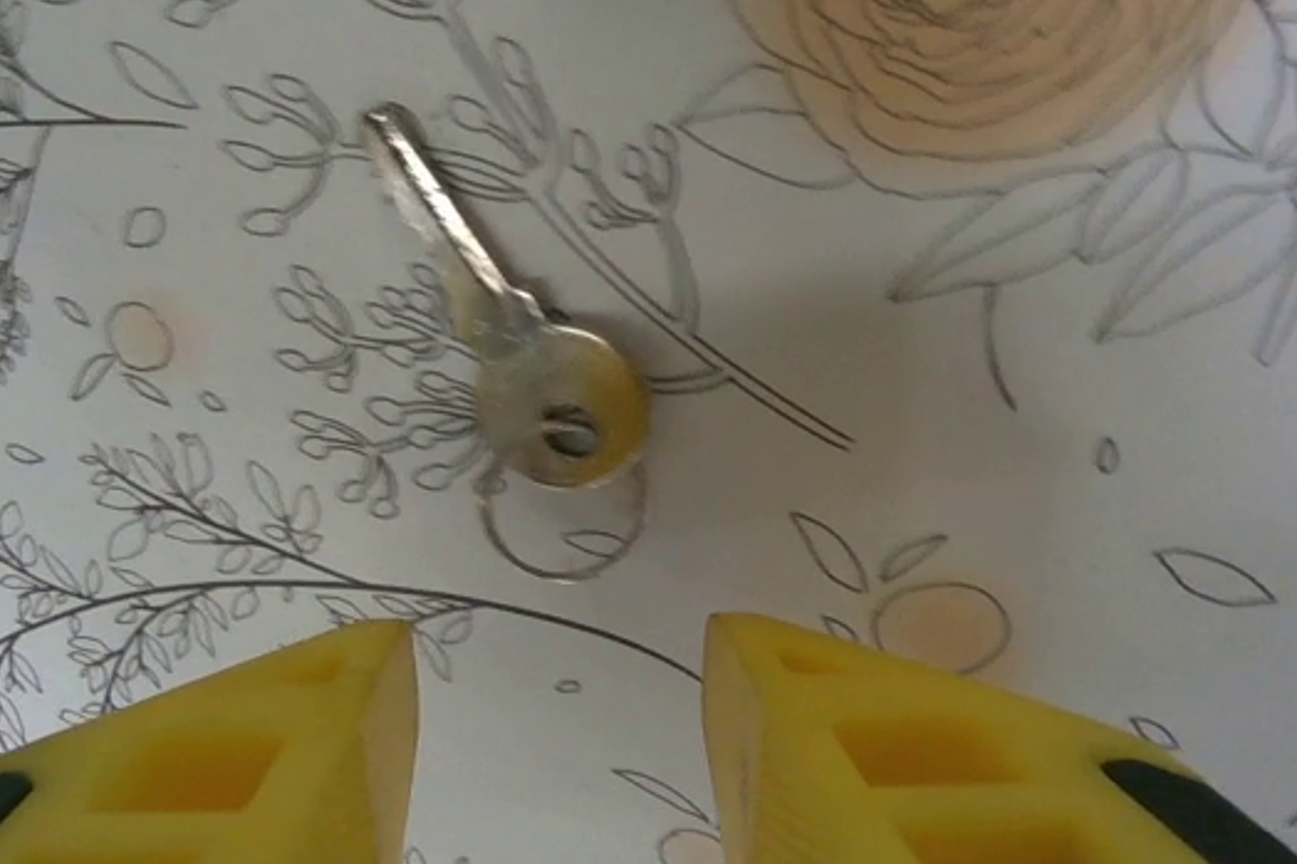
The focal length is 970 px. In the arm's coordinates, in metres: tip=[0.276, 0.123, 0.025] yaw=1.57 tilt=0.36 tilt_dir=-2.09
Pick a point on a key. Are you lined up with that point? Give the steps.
Key: pixel (560, 402)
Going straight down, the gripper lands at: (598, 591)
Error right in the picture ≈ -0.004 m
Error up in the picture ≈ 0.022 m
Picture right, in the arm's axes = (cos(yaw), sin(yaw)) = (cos(1.57), sin(1.57)) = (0.001, 1.000)
Picture up, in the arm's axes = (-sin(yaw), cos(yaw)) = (-1.000, 0.001)
Move = error right × picture right + error up × picture up = -0.004 × (0.001, 1.000) + 0.022 × (-1.000, 0.001) = (-0.022, -0.004) m
New position = tip + move = (0.276, 0.123) + (-0.022, -0.004) = (0.254, 0.119) m
Length of the move = √((-0.022)² + (-0.004)²) = 0.022 m
Lined up (within 0.02 m)? 0.022 ≥ 0.02, so no
